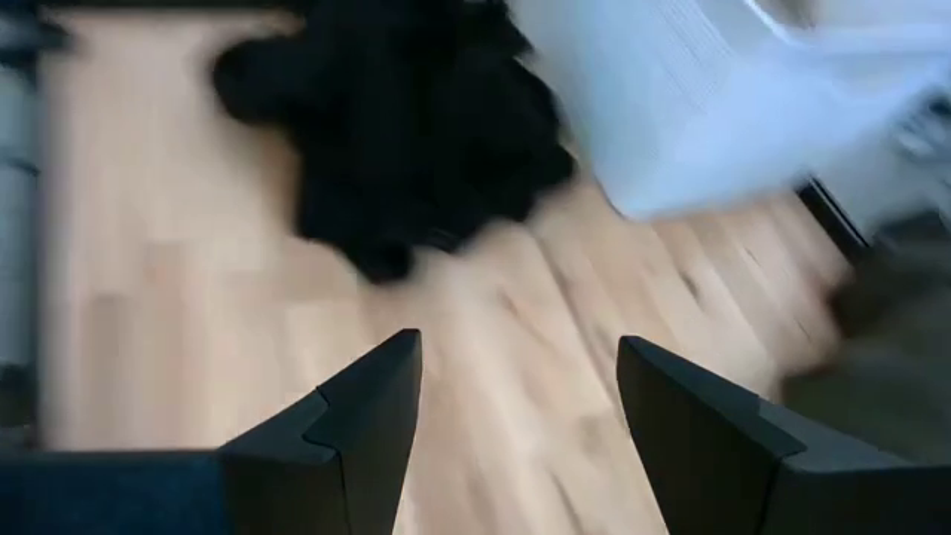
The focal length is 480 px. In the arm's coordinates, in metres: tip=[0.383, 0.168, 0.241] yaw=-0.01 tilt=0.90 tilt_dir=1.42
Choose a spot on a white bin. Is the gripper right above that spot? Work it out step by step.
White bin: at (718, 91)
Where the gripper would land: (425, 485)
Gap right in the image ~ 0.178 m
Gap up in the image ~ 0.241 m
Image right, in the arm's axes = (cos(yaw), sin(yaw)) = (cos(-0.01), sin(-0.01)) = (1.000, -0.010)
Image up, in the arm's axes = (-sin(yaw), cos(yaw)) = (0.010, 1.000)
Move = gap right * image right + gap up * image up = 0.178 * (1.000, -0.010) + 0.241 * (0.010, 1.000) = (0.180, 0.239) m
Target = tip + move = (0.383, 0.168) + (0.180, 0.239) = (0.563, 0.407) m
Length of the move = sqrt(0.180**2 + 0.239**2) = 0.299 m
Lined up (within 0.02 m)? 0.299 >= 0.02, so no
